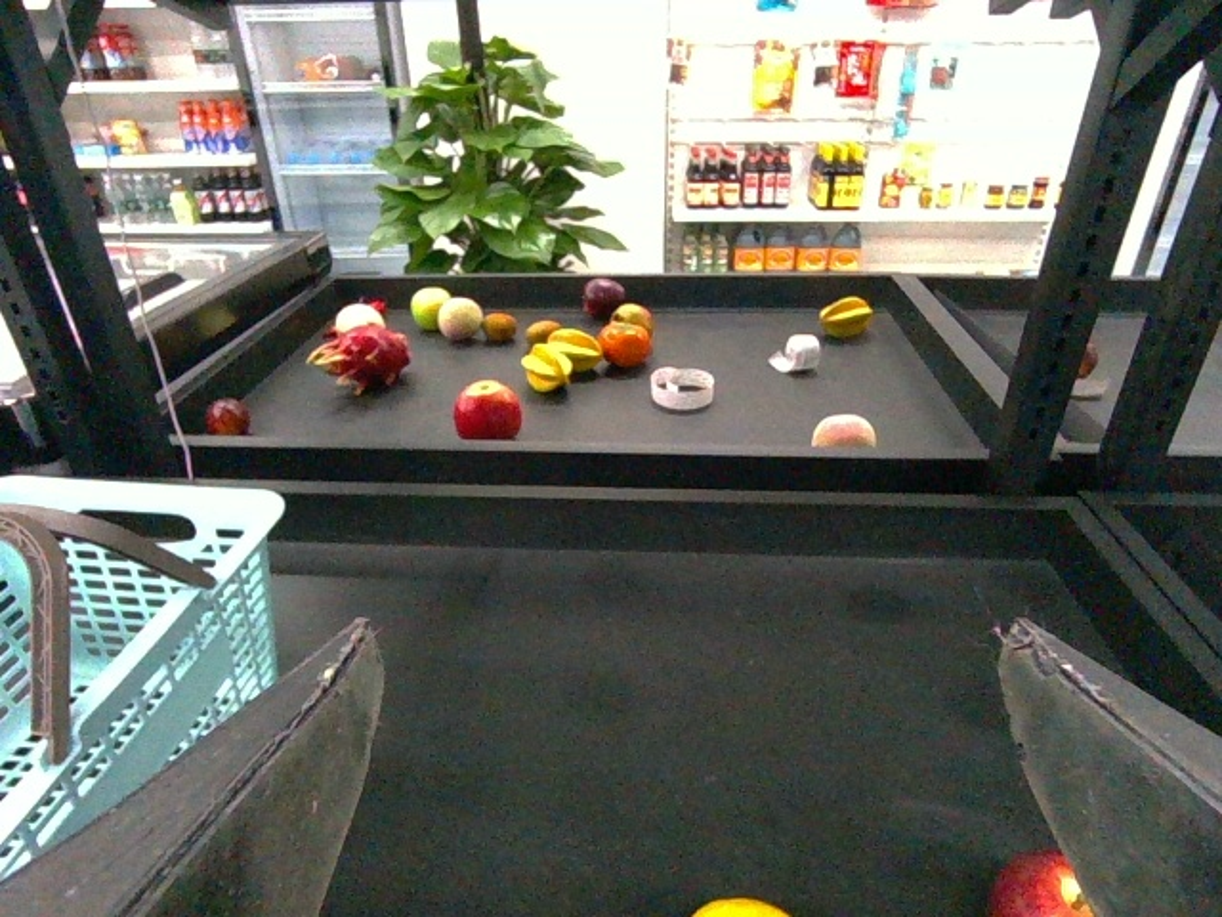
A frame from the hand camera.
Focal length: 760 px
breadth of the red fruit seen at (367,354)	0.114 m
